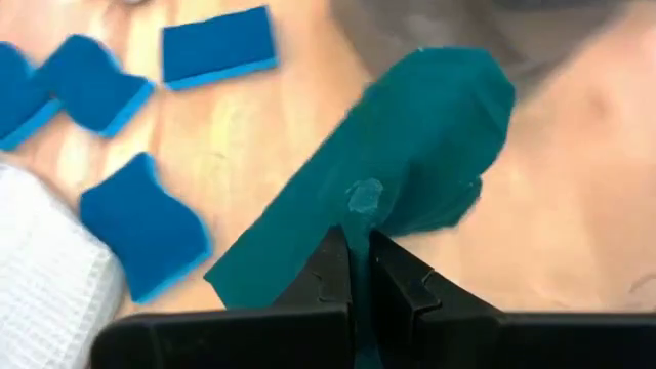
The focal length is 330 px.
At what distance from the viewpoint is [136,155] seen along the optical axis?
0.268 metres

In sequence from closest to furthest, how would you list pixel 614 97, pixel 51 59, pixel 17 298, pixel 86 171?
pixel 17 298, pixel 614 97, pixel 86 171, pixel 51 59

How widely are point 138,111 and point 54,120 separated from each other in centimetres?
8.3

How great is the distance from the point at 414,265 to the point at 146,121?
0.970 ft

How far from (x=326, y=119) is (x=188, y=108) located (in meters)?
0.126

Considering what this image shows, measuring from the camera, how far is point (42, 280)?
0.754ft

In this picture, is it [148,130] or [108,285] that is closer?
[108,285]

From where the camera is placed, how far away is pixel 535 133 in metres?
0.257

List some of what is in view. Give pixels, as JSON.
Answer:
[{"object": "cloth", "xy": [390, 214]}]

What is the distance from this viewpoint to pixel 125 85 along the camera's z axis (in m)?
0.295

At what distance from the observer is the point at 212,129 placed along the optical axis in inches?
11.23

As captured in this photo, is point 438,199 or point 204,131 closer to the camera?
point 438,199

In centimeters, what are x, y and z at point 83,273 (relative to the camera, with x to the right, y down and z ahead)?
(-17.3, 6.1, 22.9)

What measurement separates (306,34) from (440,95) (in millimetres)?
225

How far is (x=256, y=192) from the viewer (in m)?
0.262

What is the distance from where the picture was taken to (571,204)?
23.6 cm

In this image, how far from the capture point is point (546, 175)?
0.245 meters

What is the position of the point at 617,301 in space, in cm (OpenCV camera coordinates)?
(18.6, 7.5, 21.2)
